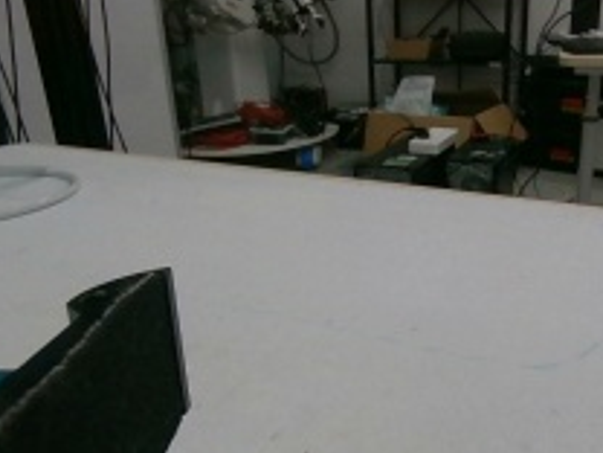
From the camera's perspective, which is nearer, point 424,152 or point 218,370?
point 218,370

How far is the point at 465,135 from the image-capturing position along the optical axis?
2.091 m

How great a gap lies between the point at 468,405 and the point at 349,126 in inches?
109.16

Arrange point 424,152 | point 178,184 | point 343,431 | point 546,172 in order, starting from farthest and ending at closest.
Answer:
point 546,172, point 424,152, point 178,184, point 343,431

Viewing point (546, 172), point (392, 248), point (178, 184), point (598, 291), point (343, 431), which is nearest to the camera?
point (343, 431)

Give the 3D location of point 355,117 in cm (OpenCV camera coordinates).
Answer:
(25.3, -49.1, 289.8)

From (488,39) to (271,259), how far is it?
115.05 inches

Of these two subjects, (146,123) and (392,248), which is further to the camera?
(146,123)

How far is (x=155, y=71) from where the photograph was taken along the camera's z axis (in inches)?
77.70

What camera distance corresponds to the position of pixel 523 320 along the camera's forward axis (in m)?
0.278

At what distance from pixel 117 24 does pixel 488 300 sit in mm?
1789

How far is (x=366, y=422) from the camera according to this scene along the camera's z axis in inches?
8.72

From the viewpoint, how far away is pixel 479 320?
0.925 feet

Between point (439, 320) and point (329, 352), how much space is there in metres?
0.056

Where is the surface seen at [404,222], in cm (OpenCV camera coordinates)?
(6.9, -0.3, 41.2)

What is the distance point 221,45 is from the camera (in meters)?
2.636

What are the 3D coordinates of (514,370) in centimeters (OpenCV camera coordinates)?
(8.6, 5.8, 24.2)

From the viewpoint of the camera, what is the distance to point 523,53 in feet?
9.293

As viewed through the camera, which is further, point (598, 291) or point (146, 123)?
point (146, 123)

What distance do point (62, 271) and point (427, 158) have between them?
1473 millimetres

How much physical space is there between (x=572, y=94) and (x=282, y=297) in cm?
259.2

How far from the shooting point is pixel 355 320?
0.291 m

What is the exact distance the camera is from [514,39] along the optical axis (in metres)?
3.055
